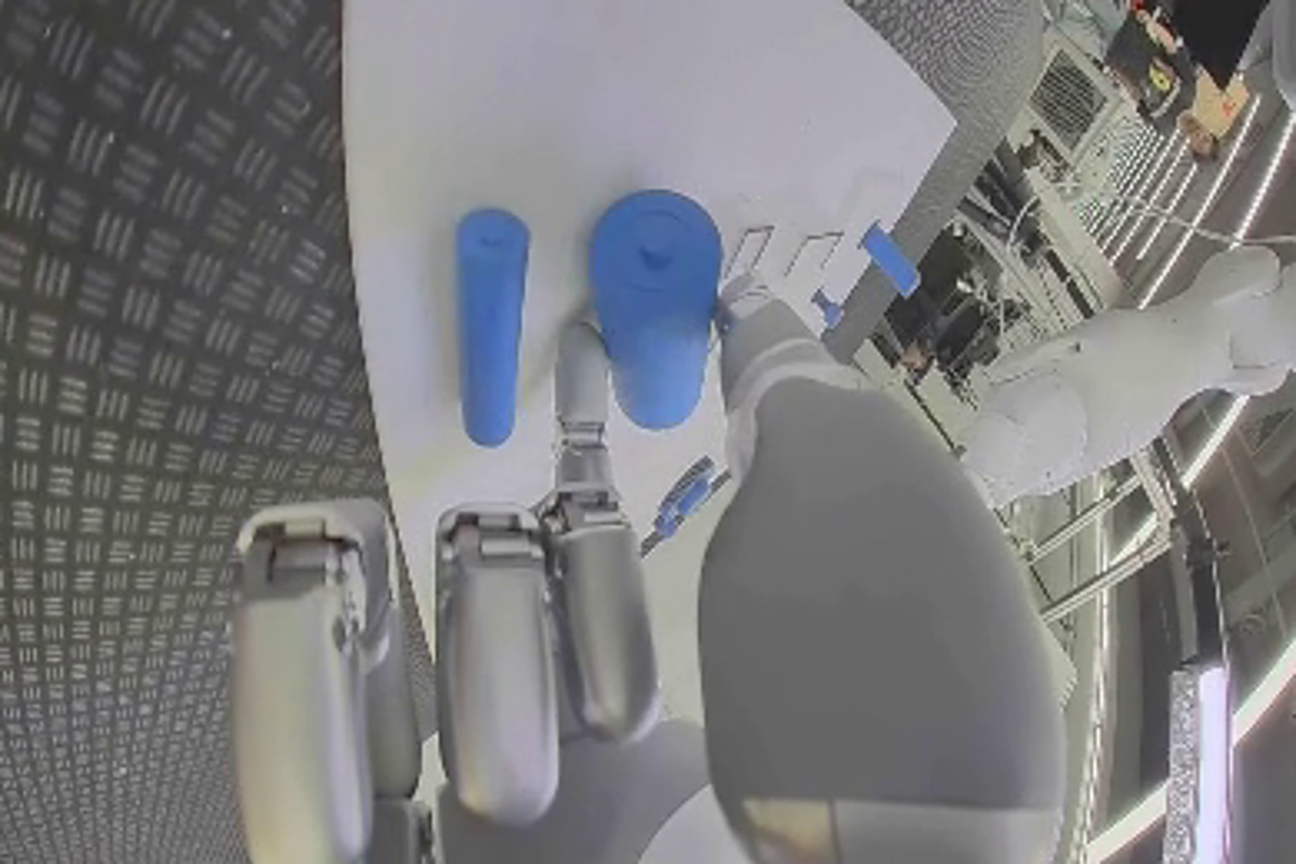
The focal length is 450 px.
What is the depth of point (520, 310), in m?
0.087
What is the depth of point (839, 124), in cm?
15.2
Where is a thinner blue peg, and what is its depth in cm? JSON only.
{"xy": [490, 324], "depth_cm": 8.3}
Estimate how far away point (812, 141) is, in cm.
14.8
